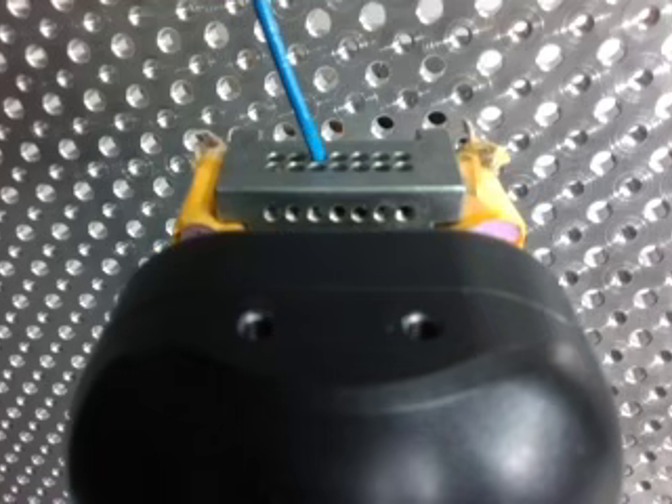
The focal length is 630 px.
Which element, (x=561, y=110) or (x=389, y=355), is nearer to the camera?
(x=389, y=355)

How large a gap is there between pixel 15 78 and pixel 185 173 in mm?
81

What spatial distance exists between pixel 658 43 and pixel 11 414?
1.288 ft

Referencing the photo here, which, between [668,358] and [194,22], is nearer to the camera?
[194,22]

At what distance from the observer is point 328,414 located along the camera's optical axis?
0.068 meters

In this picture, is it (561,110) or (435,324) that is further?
(561,110)

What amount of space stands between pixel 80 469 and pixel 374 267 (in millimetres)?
46

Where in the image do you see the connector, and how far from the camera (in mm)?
(339, 190), 119 mm

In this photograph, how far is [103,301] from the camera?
322 mm

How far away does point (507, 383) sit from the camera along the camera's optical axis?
73 mm

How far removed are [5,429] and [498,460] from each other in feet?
1.335

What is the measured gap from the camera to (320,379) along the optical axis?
0.231ft

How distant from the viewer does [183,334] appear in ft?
0.251

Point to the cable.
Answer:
[290, 85]

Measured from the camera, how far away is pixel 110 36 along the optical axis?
24.8 cm

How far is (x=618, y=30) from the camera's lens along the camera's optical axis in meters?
0.217

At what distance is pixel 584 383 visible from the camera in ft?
0.257

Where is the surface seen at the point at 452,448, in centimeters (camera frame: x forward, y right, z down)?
(6.8, 1.3, 2.1)

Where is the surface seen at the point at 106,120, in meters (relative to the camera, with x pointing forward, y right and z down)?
(0.268, -0.098, -0.056)
